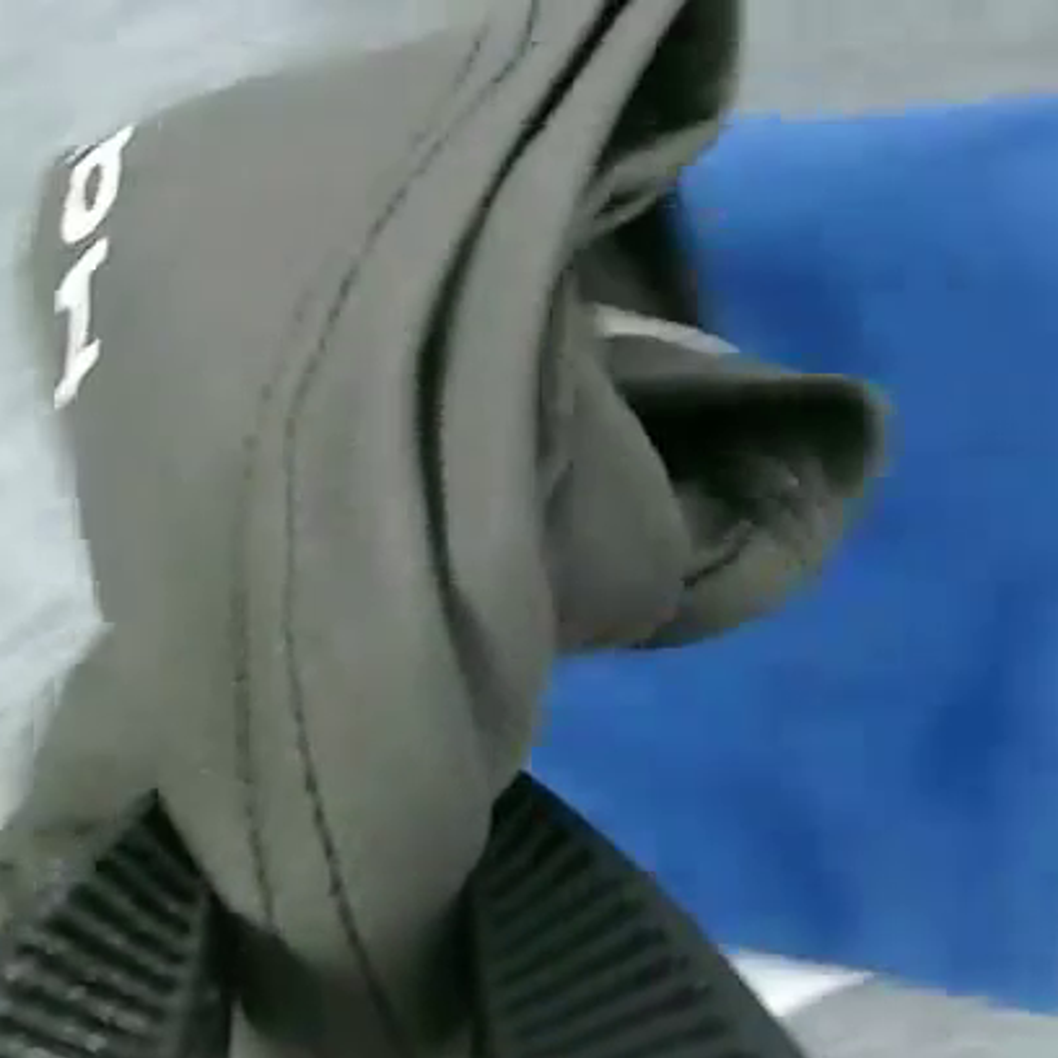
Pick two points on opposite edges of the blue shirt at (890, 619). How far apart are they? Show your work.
Actual span ≈ 19.3 cm
Edge pixels: (803, 954), (1027, 101)
Apparent span = √((1027 − 803)² + (954 − 101)²) = 882 px
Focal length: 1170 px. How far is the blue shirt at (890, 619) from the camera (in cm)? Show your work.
Depth = focal length × actual span / apparent span = 1170 × 19.3 / 882 = 25.6 cm
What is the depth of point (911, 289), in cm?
25.8
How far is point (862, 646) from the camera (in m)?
0.266
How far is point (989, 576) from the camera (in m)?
0.259
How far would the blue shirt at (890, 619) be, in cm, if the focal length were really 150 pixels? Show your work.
Depth = focal length × actual span / apparent span = 150 × 19.3 / 882 = 3.3 cm
